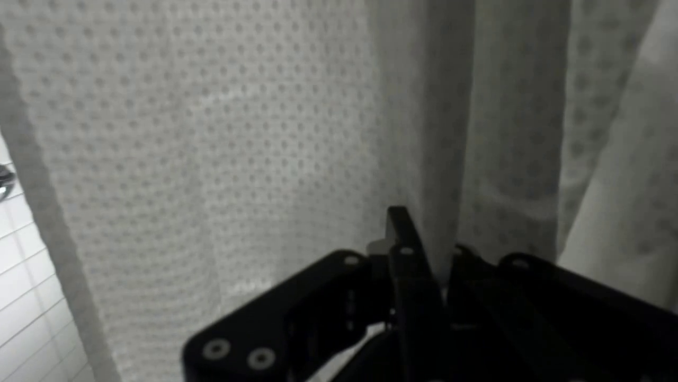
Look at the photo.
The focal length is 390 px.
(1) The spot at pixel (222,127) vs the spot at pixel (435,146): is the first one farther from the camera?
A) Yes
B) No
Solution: A)
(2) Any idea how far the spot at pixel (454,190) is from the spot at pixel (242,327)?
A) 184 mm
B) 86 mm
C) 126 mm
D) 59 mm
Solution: B)
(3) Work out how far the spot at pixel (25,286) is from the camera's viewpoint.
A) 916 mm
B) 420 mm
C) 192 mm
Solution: A)
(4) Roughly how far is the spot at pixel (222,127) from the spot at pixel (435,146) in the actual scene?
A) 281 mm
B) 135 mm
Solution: B)
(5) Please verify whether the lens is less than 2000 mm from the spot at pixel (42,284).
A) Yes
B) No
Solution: A)
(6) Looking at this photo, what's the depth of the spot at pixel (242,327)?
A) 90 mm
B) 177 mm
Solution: A)
